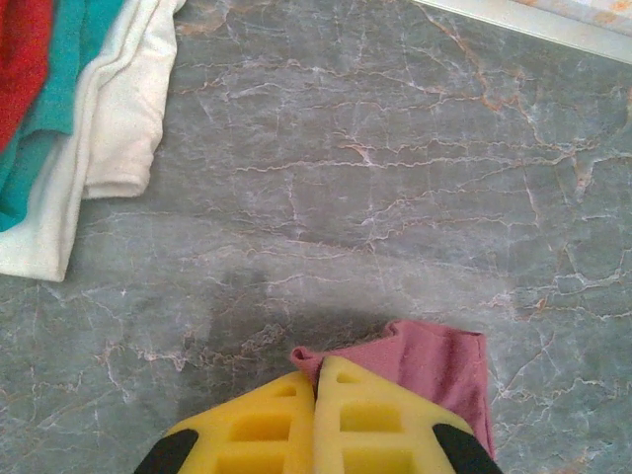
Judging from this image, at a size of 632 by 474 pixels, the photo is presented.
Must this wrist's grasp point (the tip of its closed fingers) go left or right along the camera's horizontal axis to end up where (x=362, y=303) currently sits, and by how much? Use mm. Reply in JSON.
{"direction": "right", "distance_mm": 25}

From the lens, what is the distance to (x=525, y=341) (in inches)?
8.28

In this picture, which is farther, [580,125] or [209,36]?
[580,125]

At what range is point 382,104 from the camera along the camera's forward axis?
21.4cm

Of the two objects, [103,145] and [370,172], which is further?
[370,172]

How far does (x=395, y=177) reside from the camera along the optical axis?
8.23 inches

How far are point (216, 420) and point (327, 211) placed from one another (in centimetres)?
14.2

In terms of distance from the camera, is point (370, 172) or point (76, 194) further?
point (370, 172)

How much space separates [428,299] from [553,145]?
125 millimetres

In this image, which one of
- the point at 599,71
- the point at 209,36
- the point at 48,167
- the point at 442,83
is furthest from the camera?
the point at 599,71

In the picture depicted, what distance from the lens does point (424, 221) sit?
20.9cm

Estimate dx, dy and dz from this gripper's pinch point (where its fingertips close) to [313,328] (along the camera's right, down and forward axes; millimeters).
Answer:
(0, 10, 97)

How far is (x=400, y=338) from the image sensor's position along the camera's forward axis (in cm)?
18.9

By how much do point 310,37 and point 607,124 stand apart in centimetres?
19.2

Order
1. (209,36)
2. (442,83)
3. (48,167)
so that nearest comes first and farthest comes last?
(48,167)
(209,36)
(442,83)

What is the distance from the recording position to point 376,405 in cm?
7.1

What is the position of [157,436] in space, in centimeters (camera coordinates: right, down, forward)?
(-6.8, 8.8, 17.1)

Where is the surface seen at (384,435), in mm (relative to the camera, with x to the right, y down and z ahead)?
(12, 31, 61)

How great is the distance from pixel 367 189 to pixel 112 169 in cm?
12.3

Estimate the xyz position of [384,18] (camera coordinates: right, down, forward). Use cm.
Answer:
(4.2, -12.6, 22.1)

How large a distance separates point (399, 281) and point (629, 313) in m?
0.144

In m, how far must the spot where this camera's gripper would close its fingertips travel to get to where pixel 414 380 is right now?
0.109

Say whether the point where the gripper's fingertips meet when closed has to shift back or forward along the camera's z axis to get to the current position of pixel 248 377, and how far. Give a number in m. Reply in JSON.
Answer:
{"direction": "forward", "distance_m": 0.088}

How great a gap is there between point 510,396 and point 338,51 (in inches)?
8.17

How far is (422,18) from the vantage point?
0.226 m

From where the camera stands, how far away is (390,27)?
0.726 ft

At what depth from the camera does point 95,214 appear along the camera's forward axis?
0.179m
